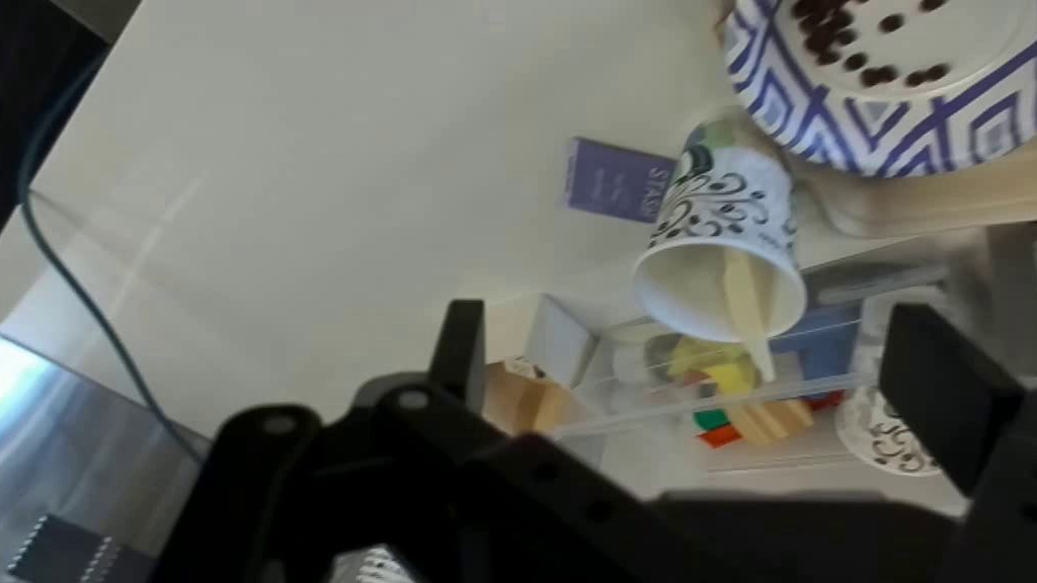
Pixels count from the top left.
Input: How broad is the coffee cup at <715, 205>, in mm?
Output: 79 mm
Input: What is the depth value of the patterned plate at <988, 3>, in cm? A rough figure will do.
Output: 32 cm
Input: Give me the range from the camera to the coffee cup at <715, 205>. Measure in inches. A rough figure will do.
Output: 14 in
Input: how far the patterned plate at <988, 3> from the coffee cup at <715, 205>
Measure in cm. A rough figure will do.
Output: 14 cm
